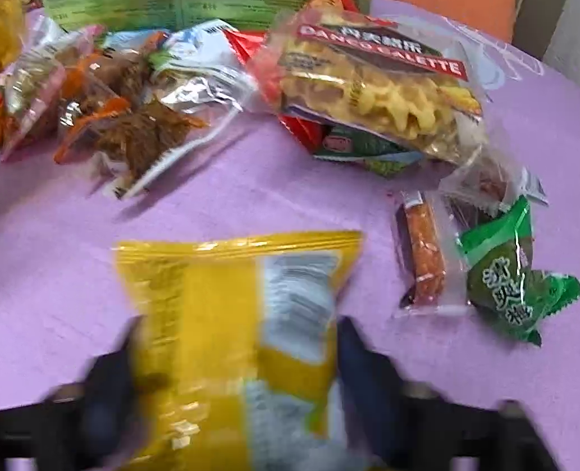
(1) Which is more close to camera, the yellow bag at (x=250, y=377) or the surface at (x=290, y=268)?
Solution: yellow bag at (x=250, y=377)
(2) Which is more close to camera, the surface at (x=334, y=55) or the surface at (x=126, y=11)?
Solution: surface at (x=334, y=55)
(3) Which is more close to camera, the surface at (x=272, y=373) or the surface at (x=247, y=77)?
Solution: surface at (x=272, y=373)
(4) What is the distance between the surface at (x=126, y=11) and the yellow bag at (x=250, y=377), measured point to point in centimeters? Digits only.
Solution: 27.6
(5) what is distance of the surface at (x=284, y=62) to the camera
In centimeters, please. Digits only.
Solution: 12.8
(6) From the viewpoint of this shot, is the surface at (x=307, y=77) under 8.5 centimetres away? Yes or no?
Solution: No
